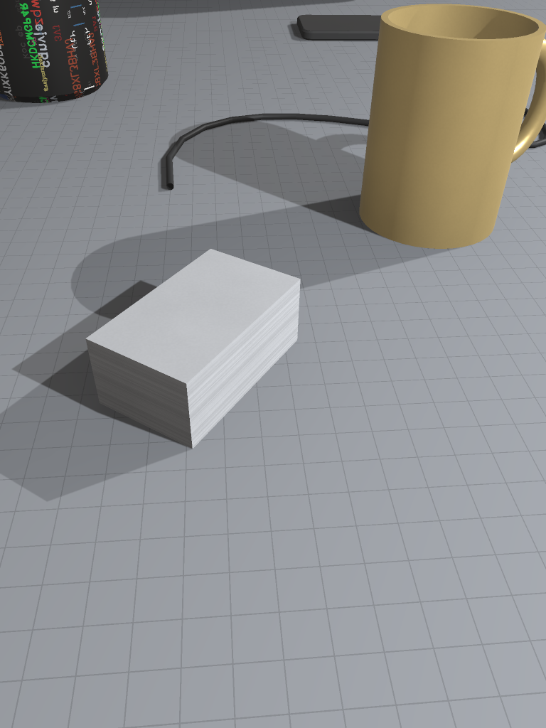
Relative to the camera, the block seen at (195, 345) sits at a depth of 196mm.
Seen from the camera, the surface at (521, 111) lies at a depth of 273mm.
The Euclidean distance from the block seen at (195, 345) to the surface at (438, 101) measures 149mm.
In the comparison between the surface at (527, 87) and the surface at (191, 682), the closer to the camera is the surface at (191, 682).
The segment joining the mug seen at (449, 120) and the surface at (521, 111) has a length of 36mm.
The z-distance from the camera to the mug seen at (449, 120) is 262mm.
The distance between the lens and the surface at (184, 390) is 185mm.
Of the two, the surface at (438, 101) and the surface at (82, 80), the one nearest the camera is the surface at (438, 101).
